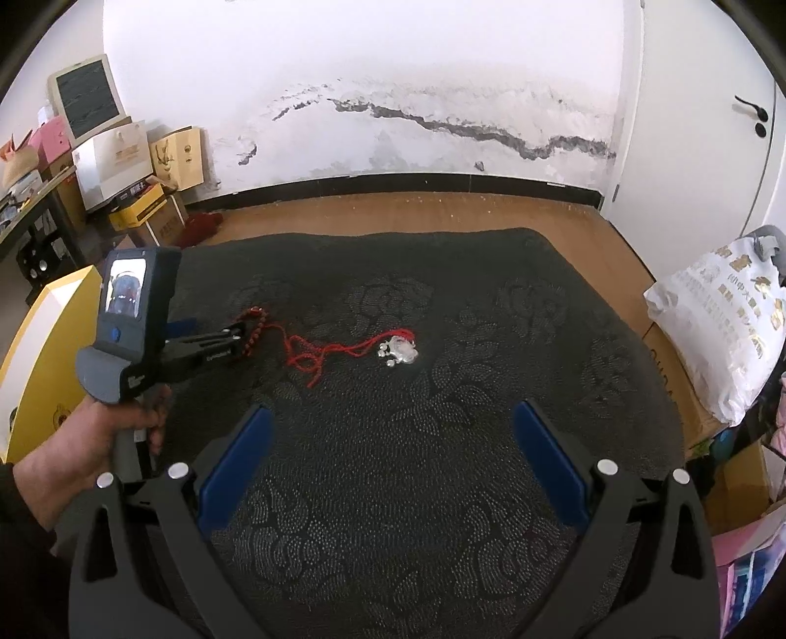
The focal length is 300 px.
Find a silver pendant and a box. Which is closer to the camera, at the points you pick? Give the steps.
Silver pendant: at (399, 349), depth ≈ 28.1 cm
Box: at (176, 154), depth ≈ 108.6 cm
Compare the depths: 28.1 < 108.6
Closer to the camera: silver pendant
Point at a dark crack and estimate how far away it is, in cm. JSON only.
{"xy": [484, 134], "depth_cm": 123.8}
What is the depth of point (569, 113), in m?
1.061
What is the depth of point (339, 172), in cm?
143.2
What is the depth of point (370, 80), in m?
1.059
